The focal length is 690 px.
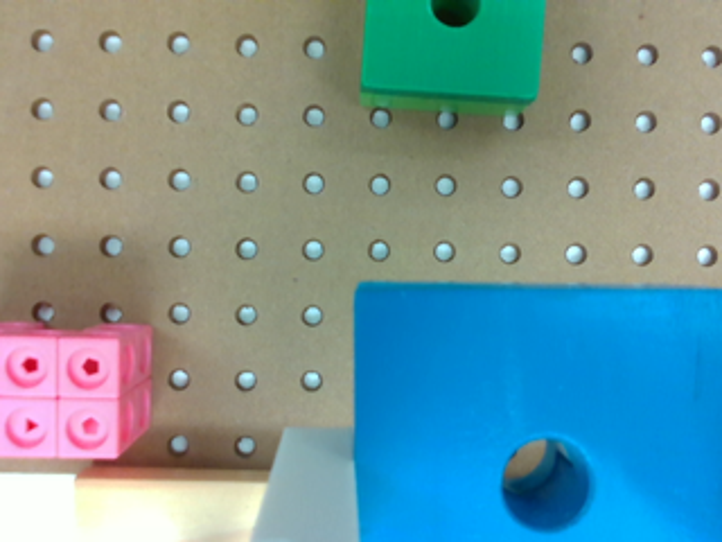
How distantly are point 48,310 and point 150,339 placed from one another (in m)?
0.041

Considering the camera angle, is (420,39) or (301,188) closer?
(420,39)

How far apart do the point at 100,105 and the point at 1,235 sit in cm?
6.2

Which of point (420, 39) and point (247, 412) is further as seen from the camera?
point (247, 412)

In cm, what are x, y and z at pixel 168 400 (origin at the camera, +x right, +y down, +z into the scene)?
(-7.4, 5.0, 26.5)

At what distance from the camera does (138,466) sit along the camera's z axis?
0.873 ft

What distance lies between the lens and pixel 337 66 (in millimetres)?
262

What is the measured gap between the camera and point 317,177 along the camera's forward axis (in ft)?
0.874

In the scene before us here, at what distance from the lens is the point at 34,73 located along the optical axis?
0.260 meters

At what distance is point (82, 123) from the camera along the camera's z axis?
0.856 feet

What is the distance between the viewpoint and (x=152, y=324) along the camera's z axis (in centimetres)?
26.4

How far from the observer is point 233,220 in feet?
0.864

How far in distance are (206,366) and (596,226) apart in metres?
0.159

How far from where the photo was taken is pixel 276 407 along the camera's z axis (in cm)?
26.7

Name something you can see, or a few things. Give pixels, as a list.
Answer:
- blue block [540, 396]

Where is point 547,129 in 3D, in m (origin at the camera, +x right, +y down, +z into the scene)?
(0.070, -0.053, 0.265)

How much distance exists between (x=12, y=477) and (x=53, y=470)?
0.016m
